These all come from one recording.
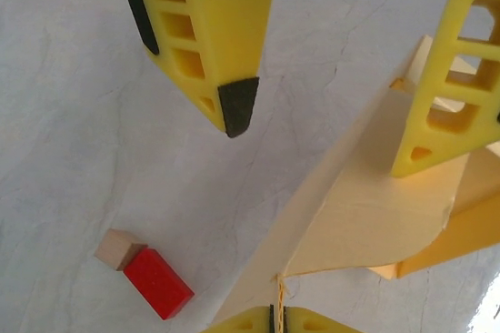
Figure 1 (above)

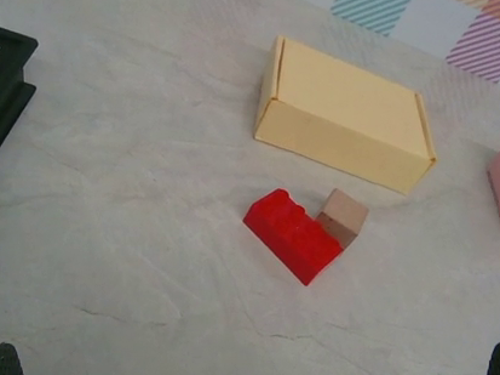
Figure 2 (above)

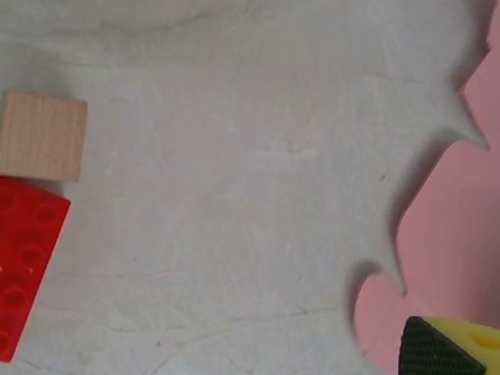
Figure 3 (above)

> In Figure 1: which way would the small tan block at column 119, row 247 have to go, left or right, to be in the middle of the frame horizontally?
Right
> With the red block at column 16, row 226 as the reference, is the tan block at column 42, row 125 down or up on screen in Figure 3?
Up
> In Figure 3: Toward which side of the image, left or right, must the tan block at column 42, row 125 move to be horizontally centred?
Right
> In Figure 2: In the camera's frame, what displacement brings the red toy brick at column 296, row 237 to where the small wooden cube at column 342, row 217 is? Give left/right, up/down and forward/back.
Right by 1.3 inches, then up by 0.5 inches, then forward by 0.5 inches
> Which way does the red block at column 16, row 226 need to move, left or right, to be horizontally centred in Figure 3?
Right
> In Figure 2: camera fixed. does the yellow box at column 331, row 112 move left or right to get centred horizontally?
Left
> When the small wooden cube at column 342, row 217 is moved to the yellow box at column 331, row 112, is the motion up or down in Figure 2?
Up
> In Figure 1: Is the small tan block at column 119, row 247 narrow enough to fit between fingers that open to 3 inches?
Yes
